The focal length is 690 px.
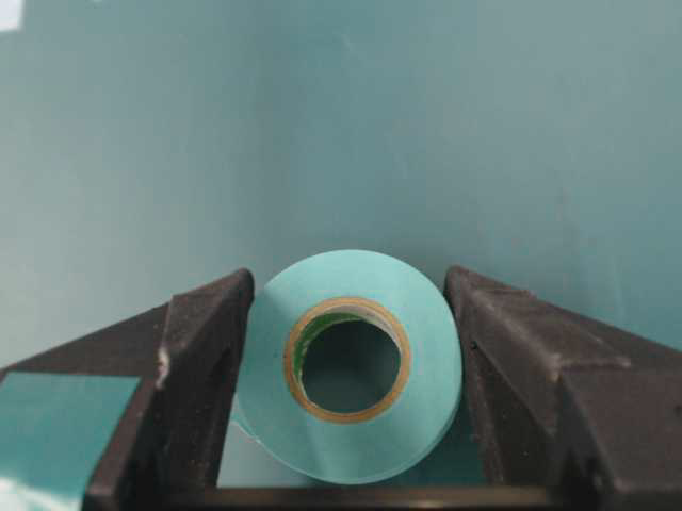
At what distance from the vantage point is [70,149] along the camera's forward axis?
206mm

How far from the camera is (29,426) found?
7.9cm

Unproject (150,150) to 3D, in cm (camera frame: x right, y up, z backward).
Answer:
(-5.4, 3.4, -20.2)

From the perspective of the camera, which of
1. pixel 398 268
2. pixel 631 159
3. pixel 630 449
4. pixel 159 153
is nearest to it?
pixel 630 449

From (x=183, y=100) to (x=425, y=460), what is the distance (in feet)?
0.41

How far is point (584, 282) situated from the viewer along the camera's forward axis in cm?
17.0

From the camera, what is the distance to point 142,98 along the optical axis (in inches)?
8.21

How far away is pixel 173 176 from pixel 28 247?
4.6 cm

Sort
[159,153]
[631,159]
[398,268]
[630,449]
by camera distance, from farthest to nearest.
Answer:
1. [159,153]
2. [631,159]
3. [398,268]
4. [630,449]

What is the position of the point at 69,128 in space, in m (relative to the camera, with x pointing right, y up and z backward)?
(-0.081, 0.041, -0.209)

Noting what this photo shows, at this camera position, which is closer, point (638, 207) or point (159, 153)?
point (638, 207)

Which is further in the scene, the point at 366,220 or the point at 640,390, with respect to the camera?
the point at 366,220

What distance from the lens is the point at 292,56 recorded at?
0.21 m

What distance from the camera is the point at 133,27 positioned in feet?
0.72

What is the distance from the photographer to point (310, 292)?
158mm

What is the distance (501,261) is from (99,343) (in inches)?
4.20

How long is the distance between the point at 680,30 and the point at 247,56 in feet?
0.40

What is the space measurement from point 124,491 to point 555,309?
0.08m

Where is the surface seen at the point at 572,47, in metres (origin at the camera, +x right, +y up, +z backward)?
(0.066, 0.061, -0.193)

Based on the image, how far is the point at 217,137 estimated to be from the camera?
0.20 m

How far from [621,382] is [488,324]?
0.04 m

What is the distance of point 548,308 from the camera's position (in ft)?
0.40

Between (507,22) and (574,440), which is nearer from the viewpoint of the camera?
(574,440)
